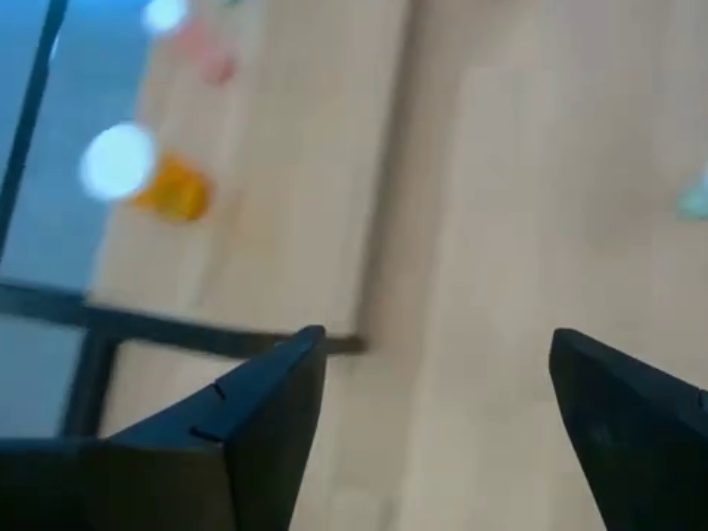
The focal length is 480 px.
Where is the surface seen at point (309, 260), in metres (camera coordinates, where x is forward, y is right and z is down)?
(0.313, -0.028, -0.003)

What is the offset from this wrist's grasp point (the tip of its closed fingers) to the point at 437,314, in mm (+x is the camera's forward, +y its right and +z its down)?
(220, 38, 14)

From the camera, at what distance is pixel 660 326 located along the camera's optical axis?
28.6 cm

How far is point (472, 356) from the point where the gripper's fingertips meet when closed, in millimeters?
221

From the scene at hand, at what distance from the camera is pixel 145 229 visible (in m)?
0.353

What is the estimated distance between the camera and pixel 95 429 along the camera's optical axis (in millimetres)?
383

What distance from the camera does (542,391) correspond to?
11.80 inches

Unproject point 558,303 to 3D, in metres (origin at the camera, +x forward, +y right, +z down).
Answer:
(0.306, 0.136, 0.025)

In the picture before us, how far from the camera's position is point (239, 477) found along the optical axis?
0.206 ft

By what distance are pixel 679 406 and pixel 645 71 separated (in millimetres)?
336

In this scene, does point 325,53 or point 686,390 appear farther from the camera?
point 325,53

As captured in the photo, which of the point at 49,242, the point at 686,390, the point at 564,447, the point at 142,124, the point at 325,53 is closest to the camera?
the point at 686,390

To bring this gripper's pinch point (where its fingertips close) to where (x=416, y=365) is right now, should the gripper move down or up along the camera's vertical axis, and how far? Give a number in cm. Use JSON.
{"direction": "down", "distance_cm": 4.8}

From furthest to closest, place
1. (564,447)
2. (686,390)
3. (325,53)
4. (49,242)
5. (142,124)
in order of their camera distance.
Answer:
(49,242), (142,124), (325,53), (564,447), (686,390)

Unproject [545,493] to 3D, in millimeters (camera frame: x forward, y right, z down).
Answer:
(289, 121, 144)

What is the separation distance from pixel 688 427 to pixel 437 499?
0.282 metres

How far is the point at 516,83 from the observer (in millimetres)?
341

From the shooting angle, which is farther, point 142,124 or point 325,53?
point 142,124

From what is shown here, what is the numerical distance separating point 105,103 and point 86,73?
0.148 metres

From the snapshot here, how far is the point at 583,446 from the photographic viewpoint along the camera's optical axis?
0.285ft

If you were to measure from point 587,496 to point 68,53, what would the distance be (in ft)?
6.228

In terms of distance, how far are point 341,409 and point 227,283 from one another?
0.116m

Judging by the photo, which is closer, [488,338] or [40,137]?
[488,338]

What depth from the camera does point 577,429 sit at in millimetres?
89

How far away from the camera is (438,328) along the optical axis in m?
0.326

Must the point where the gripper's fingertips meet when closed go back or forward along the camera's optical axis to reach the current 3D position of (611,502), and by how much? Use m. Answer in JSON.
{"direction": "back", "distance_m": 0.030}

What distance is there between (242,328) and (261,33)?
0.214 metres
